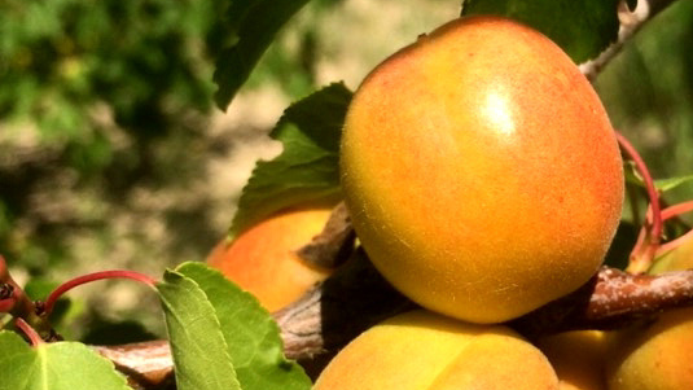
The z-distance from the camera to the yellow apricot at [481, 170] is 27.8 cm.
To grasp the yellow apricot at [481, 170], the gripper must open about 4.5 cm.
